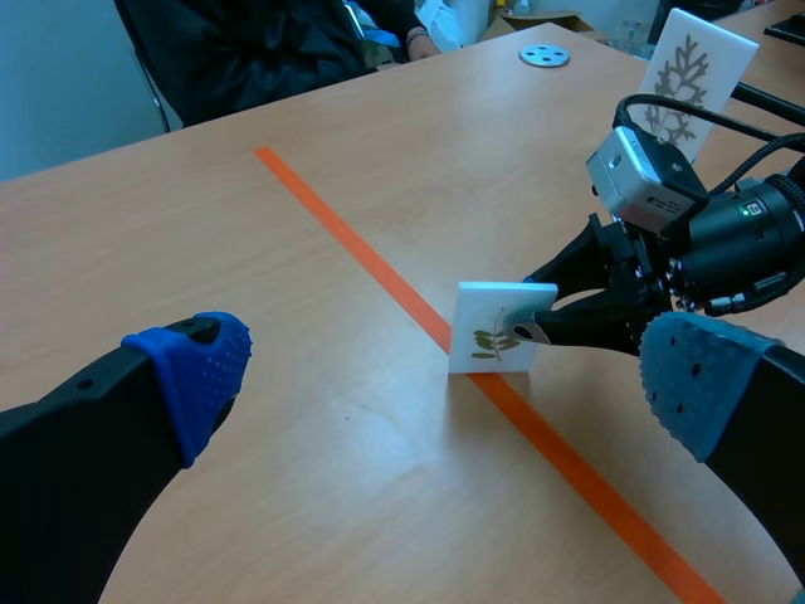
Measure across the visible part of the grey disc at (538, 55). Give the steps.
True size ≈ 6.8 cm
Opposite edges: (520, 55), (569, 55)
Size in pixels = 569 − 520 = 49 px
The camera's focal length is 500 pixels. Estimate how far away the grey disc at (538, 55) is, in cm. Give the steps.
Depth = focal length × true size ÷ size in pixels = 500 × 6.8 ÷ 49 = 69.4 cm
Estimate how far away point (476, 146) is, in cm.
53.9
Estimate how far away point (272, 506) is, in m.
0.298
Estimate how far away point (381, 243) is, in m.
0.443
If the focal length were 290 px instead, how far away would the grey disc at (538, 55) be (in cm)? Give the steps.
Depth = focal length × true size ÷ size in pixels = 290 × 6.8 ÷ 49 = 40.2 cm
